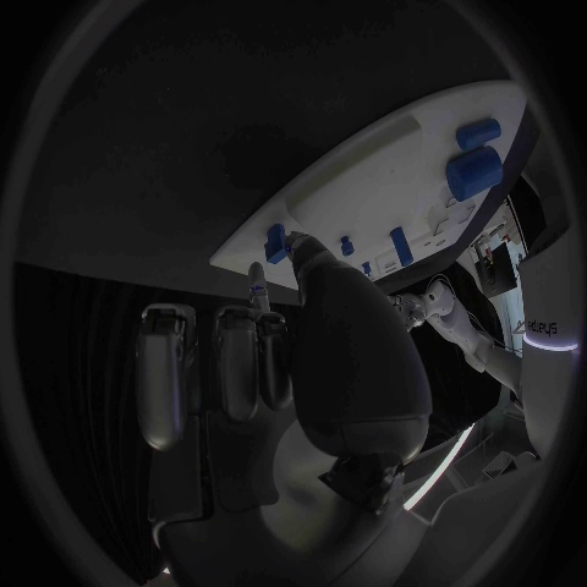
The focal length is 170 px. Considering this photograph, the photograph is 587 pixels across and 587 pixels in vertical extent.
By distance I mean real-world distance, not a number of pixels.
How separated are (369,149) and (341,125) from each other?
2.3cm

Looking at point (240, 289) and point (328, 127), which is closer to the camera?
point (328, 127)

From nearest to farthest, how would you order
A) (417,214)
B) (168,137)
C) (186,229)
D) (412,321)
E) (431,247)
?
(168,137) → (186,229) → (417,214) → (431,247) → (412,321)

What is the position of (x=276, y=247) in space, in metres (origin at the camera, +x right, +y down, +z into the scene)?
(-0.012, -0.033, 0.145)

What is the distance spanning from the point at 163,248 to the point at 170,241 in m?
0.016

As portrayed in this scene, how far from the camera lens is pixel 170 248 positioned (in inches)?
5.88

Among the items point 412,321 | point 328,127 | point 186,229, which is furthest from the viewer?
point 412,321

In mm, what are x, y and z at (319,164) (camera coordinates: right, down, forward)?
(22, -75, 104)

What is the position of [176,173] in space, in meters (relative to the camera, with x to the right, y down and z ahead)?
(-0.080, -0.069, 0.088)

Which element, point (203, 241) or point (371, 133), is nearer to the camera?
point (371, 133)

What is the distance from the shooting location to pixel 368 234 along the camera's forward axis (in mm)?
171

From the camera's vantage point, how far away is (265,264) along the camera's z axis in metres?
0.217

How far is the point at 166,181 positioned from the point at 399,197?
194 mm

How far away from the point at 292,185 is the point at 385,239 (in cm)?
14.3

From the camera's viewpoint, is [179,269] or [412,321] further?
[412,321]

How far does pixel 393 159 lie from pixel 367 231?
8.4 centimetres

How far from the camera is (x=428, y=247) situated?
0.869 feet

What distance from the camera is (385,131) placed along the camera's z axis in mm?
78

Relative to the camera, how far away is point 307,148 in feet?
0.324

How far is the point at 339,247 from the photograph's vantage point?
0.612 feet

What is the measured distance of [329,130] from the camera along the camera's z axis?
8.8 centimetres

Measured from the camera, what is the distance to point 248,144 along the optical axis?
89 mm

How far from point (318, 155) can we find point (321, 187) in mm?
22
